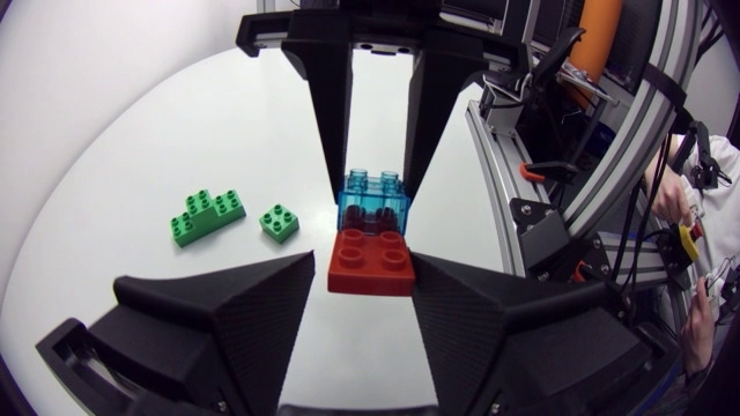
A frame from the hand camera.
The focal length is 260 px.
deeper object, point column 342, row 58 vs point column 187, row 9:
point column 187, row 9
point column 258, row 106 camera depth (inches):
18.8
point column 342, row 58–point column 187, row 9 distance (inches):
38.0
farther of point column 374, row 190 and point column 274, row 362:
point column 374, row 190
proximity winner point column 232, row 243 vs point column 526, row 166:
point column 232, row 243
